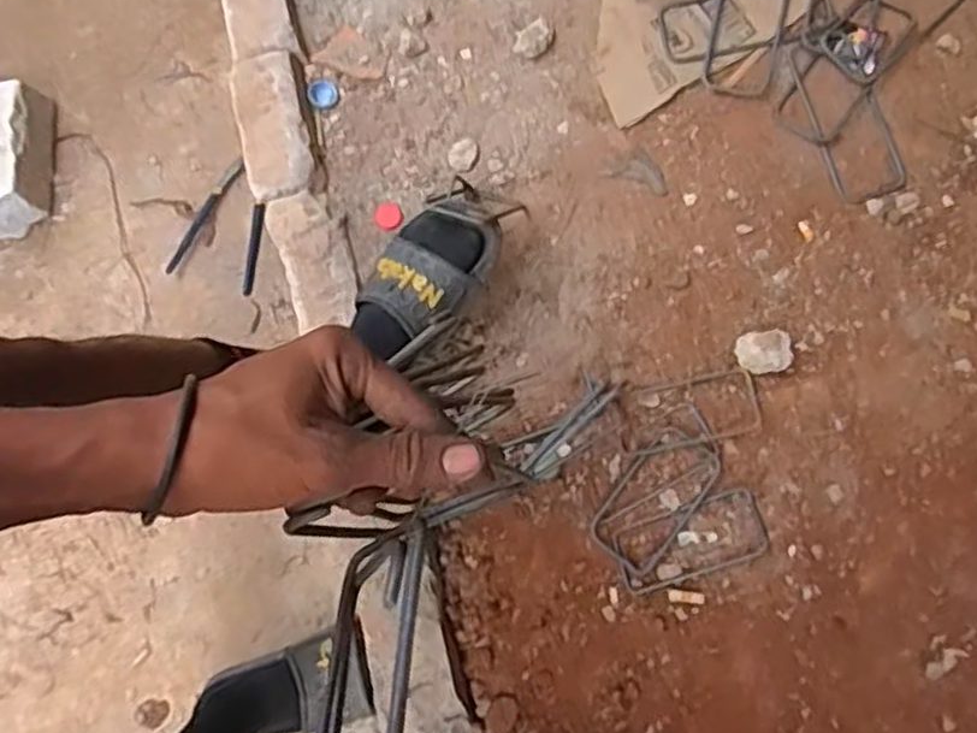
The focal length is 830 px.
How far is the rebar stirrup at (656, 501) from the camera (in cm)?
85.3
